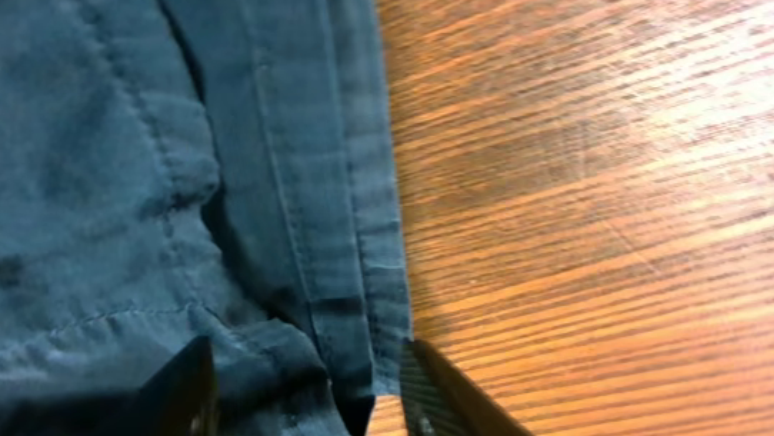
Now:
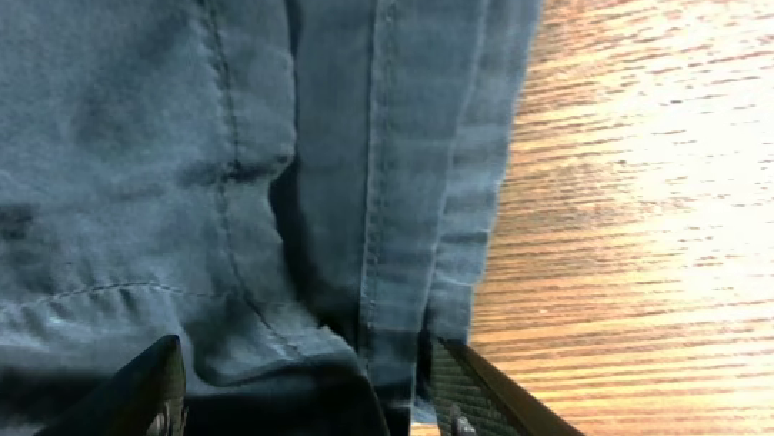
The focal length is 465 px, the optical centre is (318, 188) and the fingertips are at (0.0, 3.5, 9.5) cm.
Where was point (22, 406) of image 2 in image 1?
[33, 433]
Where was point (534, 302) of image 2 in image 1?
[463, 274]
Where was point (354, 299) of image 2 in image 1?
[300, 295]
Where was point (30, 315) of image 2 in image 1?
[33, 351]
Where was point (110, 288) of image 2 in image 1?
[98, 318]
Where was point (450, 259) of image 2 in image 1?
[373, 248]
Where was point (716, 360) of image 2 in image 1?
[634, 303]
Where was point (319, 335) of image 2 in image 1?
[272, 326]
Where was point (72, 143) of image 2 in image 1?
[42, 200]
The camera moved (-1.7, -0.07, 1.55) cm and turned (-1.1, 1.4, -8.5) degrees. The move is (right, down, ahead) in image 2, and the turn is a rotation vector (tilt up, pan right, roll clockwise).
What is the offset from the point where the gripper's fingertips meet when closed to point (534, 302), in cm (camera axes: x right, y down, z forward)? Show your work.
Same point in image 1: (463, 274)
Lens distortion: small
Without the rotation = (463, 274) rotated by (1.1, -1.4, 8.5) degrees = (437, 284)
Parallax in x = 437 - 534 = -97 px
Pixels from centre = 437 - 318 = 119 px
Depth = (focal length · move right - pixels from centre · move ahead) / parallax = (465 · (-1.7) - 119 · 1.55) / (-97) = (-790.5 - 184.45) / (-97) = -974.95 / (-97) = 10.1 cm
Right of the camera = (x - centre x) · depth / focal length = (534 - 318) · 10.1 / 465 = 4.7 cm
Down from the camera = (y - centre y) · depth / focal length = (302 - 188) · 10.1 / 465 = 2.5 cm
From the fingertips = (right, down, depth) - fingertips = (4.7, 2.5, 10.1) - (0.0, 3.5, 9.5) = (4.7, -1.0, 0.6) cm
Would the fingertips close on that exact spot? maybe
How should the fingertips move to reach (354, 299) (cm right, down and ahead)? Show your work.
Same point in image 1: (300, 295)
Lens distortion: small
Without the rotation = (300, 295) rotated by (1.1, -1.4, 8.5) degrees = (274, 281)
Parallax in x = 274 - 354 = -80 px
Pixels from centre = 274 - 318 = -44 px
Depth = (focal length · move right - pixels from centre · move ahead) / parallax = (465 · (-1.7) - (-44) · 1.55) / (-80) = (-790.5 - (-68.2)) / (-80) = -722.3 / (-80) = 9.0 cm
Right of the camera = (x - centre x) · depth / focal length = (354 - 318) · 9.0 / 465 = 0.7 cm
Down from the camera = (y - centre y) · depth / focal length = (299 - 188) · 9.0 / 465 = 2.1 cm
From the fingertips = (right, down, depth) - fingertips = (0.7, 2.1, 9.0) - (0.0, 3.5, 9.5) = (0.7, -1.4, -0.5) cm
Would the fingertips close on that exact spot? maybe
